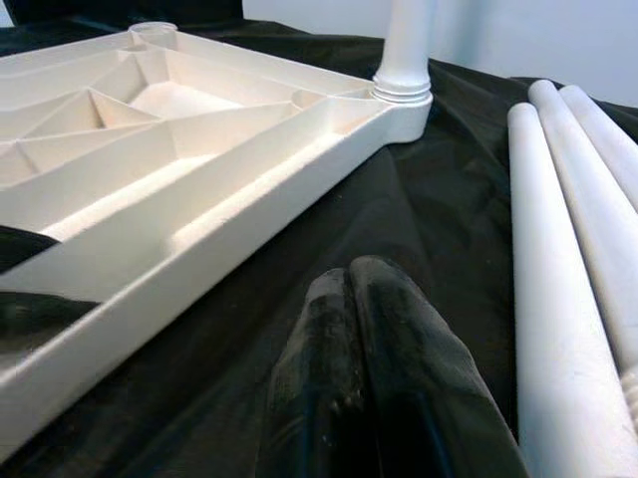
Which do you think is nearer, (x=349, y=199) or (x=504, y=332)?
(x=504, y=332)

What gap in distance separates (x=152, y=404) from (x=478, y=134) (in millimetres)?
276

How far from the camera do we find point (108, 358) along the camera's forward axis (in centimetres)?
13.9

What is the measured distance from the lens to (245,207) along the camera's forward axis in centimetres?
17.5

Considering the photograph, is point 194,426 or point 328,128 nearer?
point 194,426

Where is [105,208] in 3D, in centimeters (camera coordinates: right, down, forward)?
(-11.4, -1.4, 21.5)

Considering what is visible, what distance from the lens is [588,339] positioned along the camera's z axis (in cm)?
13.0

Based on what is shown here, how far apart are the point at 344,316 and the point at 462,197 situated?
18.7 centimetres

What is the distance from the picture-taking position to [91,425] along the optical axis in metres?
0.132

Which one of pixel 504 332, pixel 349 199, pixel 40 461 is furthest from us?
pixel 349 199

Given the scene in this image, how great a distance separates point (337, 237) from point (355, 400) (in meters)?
0.160

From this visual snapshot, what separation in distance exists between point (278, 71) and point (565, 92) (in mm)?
224

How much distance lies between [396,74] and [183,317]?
0.647 ft

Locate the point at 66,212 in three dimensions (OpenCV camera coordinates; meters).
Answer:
(-0.131, -0.011, 0.209)

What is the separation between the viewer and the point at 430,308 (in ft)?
0.234

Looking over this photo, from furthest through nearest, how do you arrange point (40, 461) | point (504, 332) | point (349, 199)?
point (349, 199)
point (504, 332)
point (40, 461)

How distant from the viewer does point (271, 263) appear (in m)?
0.195

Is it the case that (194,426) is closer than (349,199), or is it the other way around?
(194,426)

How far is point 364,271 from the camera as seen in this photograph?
0.081 meters

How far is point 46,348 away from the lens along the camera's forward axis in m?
0.117

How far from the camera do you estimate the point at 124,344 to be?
14.2cm

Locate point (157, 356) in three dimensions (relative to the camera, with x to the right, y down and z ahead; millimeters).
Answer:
(-61, 46, 151)

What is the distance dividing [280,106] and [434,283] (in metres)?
0.174
